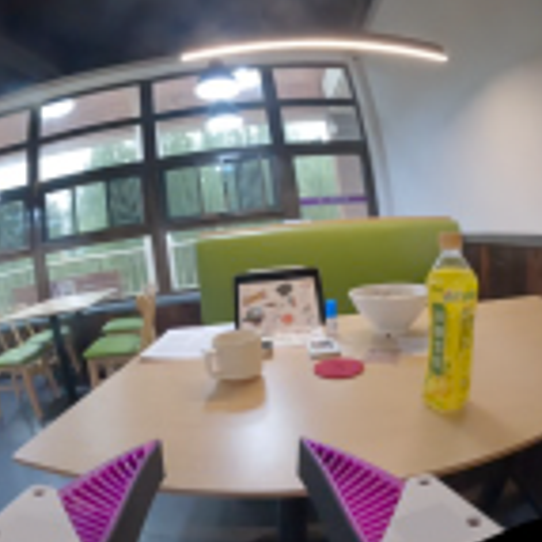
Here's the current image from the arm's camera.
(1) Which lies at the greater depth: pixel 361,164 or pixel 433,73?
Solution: Pixel 361,164
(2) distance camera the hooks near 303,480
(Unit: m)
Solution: I can't spot any hooks.
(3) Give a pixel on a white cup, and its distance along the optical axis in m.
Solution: 236,358, 0.53 m
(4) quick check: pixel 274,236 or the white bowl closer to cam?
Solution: The white bowl
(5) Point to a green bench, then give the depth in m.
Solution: 320,255, 1.50 m
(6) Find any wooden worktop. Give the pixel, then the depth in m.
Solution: 225,445, 0.34 m
